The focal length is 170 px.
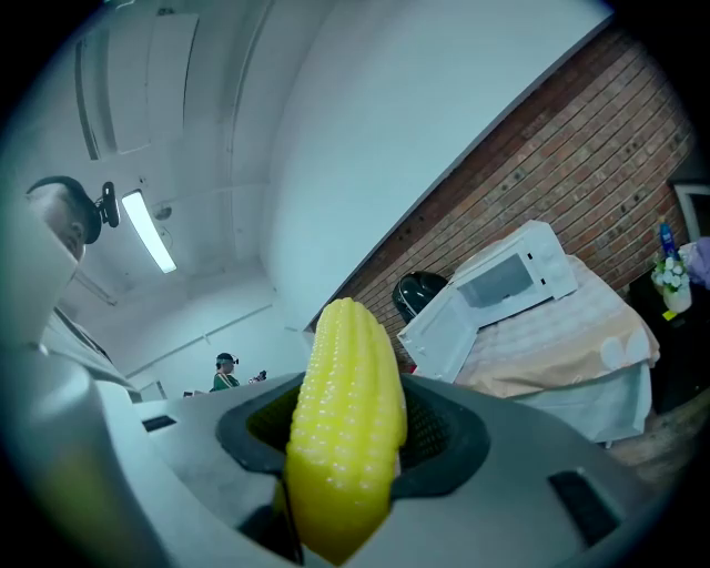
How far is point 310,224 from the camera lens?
4.705 ft

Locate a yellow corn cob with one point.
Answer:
[343,443]

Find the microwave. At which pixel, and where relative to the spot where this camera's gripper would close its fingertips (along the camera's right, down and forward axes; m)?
(510,279), offset (0.685, -0.090, 0.467)

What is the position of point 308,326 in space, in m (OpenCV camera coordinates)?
(-0.707, 0.607, 2.502)

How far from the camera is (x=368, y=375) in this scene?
0.086m

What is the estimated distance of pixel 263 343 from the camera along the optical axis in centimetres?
232.3

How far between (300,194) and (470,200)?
1.339m

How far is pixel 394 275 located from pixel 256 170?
185.8 centimetres

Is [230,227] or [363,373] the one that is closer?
[363,373]

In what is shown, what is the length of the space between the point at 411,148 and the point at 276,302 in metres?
2.731

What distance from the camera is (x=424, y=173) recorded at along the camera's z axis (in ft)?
2.205

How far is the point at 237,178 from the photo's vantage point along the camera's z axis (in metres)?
1.423

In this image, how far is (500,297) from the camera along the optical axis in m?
0.618

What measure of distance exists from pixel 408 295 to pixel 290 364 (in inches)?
91.65

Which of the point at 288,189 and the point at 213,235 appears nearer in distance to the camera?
the point at 288,189

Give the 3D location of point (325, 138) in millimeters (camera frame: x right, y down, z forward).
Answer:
(-206, -1053, 943)

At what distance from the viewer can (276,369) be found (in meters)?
2.239

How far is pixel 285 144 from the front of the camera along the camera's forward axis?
1237 millimetres
